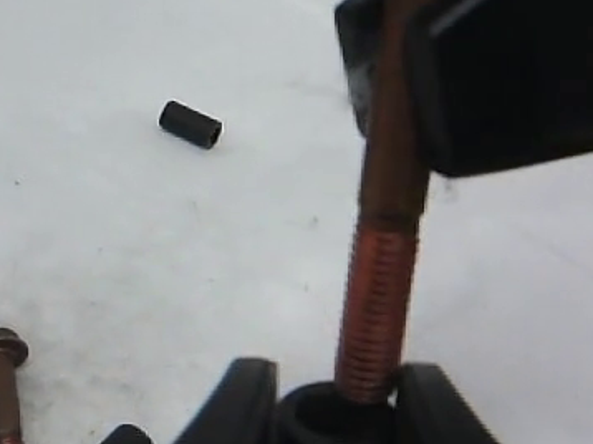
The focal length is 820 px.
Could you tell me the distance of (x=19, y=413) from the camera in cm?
28.8

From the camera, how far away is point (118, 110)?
0.49 meters

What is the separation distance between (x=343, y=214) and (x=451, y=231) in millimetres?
69

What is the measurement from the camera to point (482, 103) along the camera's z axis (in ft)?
0.31

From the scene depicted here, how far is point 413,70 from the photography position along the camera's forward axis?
0.10 metres

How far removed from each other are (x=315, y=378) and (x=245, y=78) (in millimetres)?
288

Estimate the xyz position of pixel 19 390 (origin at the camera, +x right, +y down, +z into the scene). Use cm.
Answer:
(-10.1, 6.1, 30.5)

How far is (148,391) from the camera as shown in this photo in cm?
32.0

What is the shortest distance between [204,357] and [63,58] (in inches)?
10.56

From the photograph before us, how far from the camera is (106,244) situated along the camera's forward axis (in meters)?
0.39

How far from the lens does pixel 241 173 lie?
473 mm

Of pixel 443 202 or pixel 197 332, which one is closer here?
pixel 197 332

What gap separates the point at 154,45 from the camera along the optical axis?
58.4cm

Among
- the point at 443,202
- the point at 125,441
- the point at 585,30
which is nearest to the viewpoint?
the point at 585,30

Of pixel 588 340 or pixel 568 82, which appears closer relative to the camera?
pixel 568 82

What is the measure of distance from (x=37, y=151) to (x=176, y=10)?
0.25 m

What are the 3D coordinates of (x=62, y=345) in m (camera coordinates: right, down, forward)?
(-0.092, 0.049, 0.328)

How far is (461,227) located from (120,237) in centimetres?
20.6

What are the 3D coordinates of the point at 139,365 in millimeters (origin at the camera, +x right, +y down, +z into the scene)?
(-62, 57, 330)

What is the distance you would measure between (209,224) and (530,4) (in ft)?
1.11

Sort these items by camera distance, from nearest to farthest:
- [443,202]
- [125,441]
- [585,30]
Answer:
1. [585,30]
2. [125,441]
3. [443,202]

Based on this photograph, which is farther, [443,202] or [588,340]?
[443,202]

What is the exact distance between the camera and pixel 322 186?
1.592 ft
